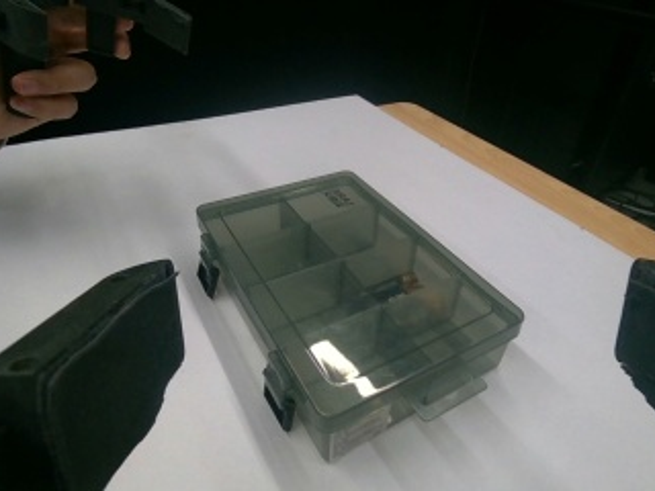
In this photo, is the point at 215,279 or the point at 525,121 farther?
the point at 525,121

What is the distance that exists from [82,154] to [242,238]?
0.288 metres

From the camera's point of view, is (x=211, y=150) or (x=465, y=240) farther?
(x=211, y=150)

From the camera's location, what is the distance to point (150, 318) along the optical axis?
0.250ft

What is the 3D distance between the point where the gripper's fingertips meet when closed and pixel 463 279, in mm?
186

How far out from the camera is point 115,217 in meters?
0.398

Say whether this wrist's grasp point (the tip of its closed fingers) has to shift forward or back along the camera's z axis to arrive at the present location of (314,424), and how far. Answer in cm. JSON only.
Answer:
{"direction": "forward", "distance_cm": 9.7}

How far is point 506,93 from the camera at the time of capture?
1.520m

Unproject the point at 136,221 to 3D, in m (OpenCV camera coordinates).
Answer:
(-0.164, -0.020, 0.395)

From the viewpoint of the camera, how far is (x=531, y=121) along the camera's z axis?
1515mm

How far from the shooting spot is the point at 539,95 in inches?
57.21

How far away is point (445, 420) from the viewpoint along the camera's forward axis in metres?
0.247

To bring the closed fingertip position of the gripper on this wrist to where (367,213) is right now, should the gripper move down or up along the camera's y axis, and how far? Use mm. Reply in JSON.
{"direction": "up", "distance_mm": 31}

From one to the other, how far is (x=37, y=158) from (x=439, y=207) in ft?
1.364

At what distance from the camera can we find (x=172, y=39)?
1.025ft

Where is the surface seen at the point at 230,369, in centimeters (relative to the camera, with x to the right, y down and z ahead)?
(-5.8, 7.5, 27.4)

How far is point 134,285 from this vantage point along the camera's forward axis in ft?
0.250

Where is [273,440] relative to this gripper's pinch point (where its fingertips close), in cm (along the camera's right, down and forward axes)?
(-4.5, 9.7, 12.6)

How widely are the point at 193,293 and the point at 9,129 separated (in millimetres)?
180

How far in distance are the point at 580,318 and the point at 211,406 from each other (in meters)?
0.257

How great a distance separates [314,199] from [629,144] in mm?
1683

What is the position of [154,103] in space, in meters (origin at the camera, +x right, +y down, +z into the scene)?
(-0.289, -0.239, 0.766)

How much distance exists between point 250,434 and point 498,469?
13.1 centimetres

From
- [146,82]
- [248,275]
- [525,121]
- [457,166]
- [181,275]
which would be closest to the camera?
[248,275]

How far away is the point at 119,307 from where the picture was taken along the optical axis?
70 mm

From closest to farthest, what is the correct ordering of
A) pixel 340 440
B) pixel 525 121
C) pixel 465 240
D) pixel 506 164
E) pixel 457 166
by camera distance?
1. pixel 340 440
2. pixel 465 240
3. pixel 457 166
4. pixel 506 164
5. pixel 525 121

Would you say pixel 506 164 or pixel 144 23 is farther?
pixel 506 164
